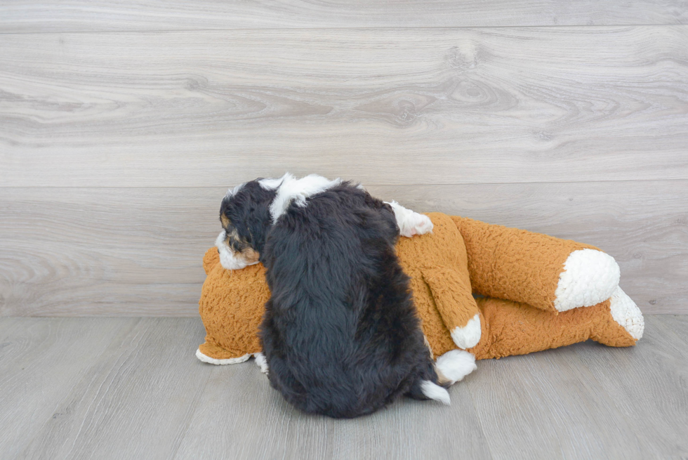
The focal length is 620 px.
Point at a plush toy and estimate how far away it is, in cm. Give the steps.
Pixel: (445, 293)
Endpoints: (199, 304), (620, 290)
Size in pixels = √((620 - 199)² + (304 - 290)²) = 421 px
Physical size ≈ 48.0 cm
Distance = focal length · physical size / size in pixels = 620 · 48.0 / 421 = 70.7 cm
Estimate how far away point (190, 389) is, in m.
0.69
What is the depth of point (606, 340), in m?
0.72
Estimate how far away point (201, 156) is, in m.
0.79
